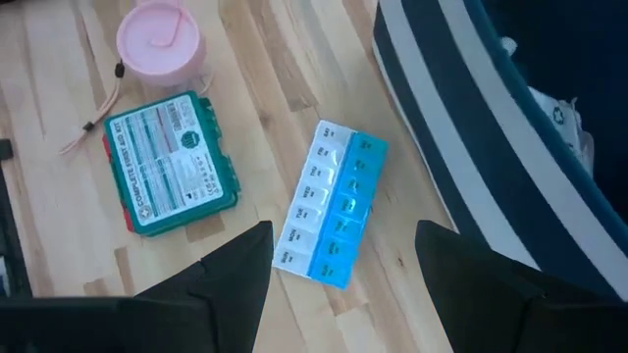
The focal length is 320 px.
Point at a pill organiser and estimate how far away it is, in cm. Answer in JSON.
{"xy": [330, 206], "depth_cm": 38.0}
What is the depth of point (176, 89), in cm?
43.0
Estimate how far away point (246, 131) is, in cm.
42.7
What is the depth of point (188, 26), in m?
0.36
